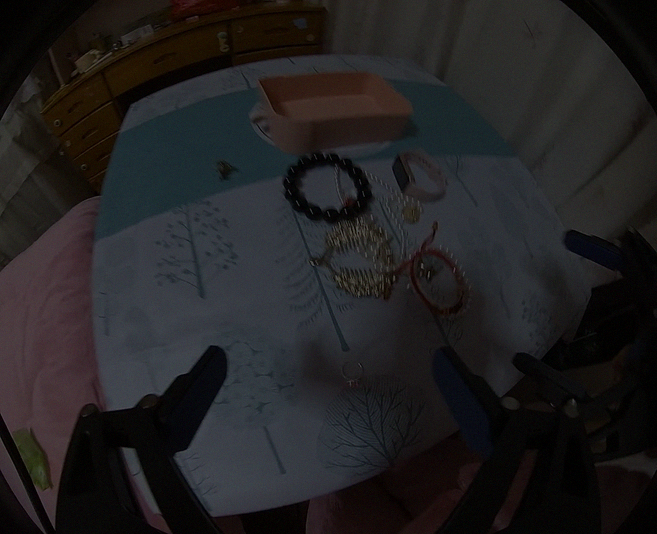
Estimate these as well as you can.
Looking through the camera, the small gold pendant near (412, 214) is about 24.1 cm away.
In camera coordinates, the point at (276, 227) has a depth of 22.5 cm.
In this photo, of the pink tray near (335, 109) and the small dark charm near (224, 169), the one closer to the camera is the small dark charm.
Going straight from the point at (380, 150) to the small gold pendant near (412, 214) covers 9.9 cm.
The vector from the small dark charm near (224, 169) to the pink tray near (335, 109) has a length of 18.2 cm.
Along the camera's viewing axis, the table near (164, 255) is 20.6 cm out.
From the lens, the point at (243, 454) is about 15.6 cm away.
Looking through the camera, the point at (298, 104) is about 29.5 cm away.
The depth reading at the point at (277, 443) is 16.3 cm.
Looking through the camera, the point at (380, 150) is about 27.5 cm away.
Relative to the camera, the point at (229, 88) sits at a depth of 31.4 cm.
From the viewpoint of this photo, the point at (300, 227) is 22.7 cm away.
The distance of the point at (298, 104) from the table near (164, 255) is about 26.7 cm.
